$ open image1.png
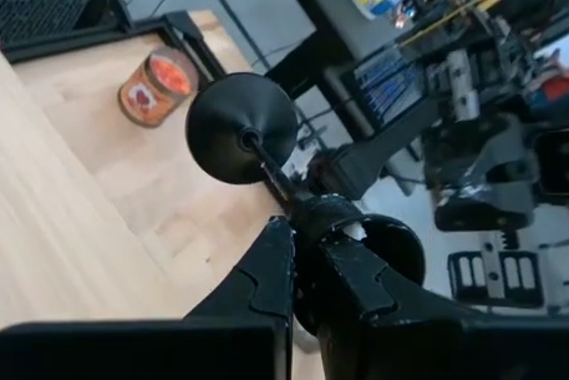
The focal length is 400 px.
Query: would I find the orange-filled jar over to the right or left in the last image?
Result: Left.
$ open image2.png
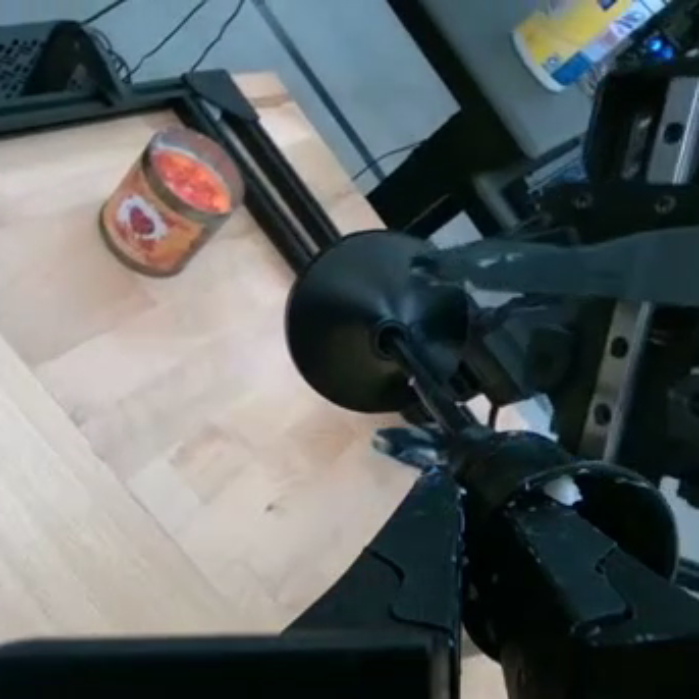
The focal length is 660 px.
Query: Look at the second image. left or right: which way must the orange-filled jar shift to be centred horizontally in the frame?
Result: Right.
